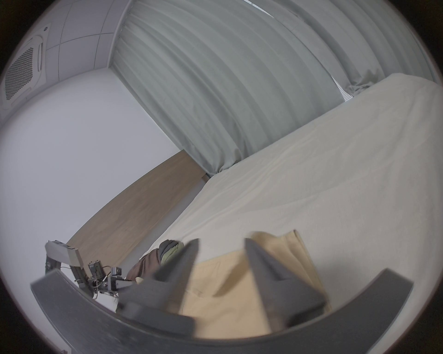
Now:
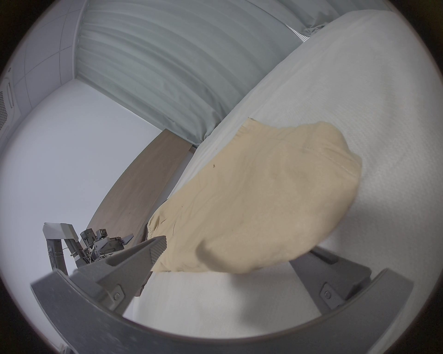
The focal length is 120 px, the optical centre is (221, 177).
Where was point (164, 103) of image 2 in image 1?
[189, 125]
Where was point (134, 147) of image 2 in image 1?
[147, 160]
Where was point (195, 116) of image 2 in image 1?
[217, 147]
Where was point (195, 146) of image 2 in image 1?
[208, 175]
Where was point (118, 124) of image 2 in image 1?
[137, 131]
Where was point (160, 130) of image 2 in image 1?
[178, 149]
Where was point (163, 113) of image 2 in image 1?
[184, 134]
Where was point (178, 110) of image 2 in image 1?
[201, 136]
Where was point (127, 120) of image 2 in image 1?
[148, 129]
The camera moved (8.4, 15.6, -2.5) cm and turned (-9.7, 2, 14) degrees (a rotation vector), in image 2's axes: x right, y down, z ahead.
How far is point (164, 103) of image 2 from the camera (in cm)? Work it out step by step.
Match in image 1: (189, 125)
Lens distortion: too large to triangulate
Depth by eye ≈ 106.8 cm
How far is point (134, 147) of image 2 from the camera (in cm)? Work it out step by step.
Match in image 1: (147, 160)
Lens distortion: too large to triangulate
Depth by eye ≈ 105.9 cm
